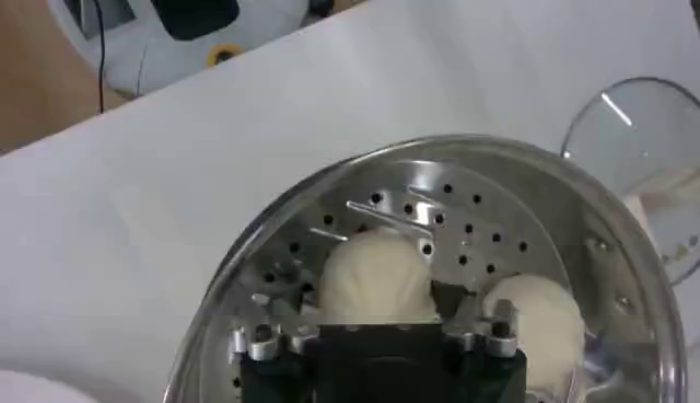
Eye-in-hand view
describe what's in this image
A black gripper reaches into a metal steamer with a perforated bottom holding two pale buns, on a white tabletop with a clear lid off to the right.
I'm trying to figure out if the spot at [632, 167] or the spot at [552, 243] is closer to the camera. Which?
spot at [552, 243]
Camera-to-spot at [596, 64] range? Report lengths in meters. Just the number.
0.465
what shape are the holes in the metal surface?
Small and round
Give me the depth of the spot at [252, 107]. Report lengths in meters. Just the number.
0.363
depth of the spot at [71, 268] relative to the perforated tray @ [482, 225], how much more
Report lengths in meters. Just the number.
0.068
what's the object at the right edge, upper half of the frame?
It's a clear, round lid with a thin rim, only partly in view.
